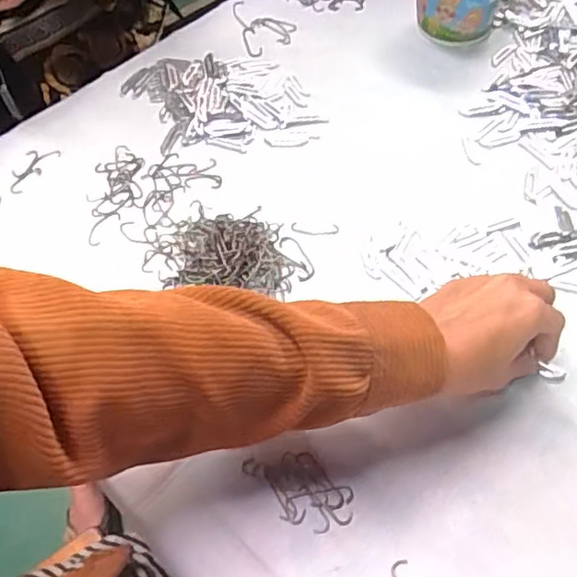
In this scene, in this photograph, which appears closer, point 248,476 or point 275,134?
point 248,476

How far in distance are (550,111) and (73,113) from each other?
0.465 meters

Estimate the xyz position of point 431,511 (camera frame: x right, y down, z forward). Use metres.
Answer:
(0.089, 0.137, 0.378)

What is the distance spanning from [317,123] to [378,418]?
0.998ft

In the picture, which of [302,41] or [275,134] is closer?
[275,134]

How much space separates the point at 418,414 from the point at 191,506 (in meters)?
0.160

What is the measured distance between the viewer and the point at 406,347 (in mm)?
330

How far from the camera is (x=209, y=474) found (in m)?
0.403

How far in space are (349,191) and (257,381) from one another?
25.9 cm

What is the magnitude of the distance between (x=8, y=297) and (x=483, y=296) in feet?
0.844

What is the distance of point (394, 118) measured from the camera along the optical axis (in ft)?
1.891

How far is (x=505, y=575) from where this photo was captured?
353 millimetres

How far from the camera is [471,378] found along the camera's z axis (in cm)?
35.8

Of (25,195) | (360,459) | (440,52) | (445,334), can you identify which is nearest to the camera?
(445,334)

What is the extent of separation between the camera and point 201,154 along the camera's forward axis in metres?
0.575

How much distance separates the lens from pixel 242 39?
0.675 meters

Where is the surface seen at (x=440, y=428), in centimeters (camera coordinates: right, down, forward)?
(10.1, 9.3, 40.8)

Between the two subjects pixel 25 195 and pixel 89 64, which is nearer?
pixel 25 195

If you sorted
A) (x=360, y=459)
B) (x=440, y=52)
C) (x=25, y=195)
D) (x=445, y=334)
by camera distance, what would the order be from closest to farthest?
(x=445, y=334) < (x=360, y=459) < (x=25, y=195) < (x=440, y=52)

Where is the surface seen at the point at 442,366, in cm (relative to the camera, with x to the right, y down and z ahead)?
(8.7, 4.4, 34.2)

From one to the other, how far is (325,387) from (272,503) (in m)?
0.113

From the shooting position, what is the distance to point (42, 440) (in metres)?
0.281

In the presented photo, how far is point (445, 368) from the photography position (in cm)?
34.5
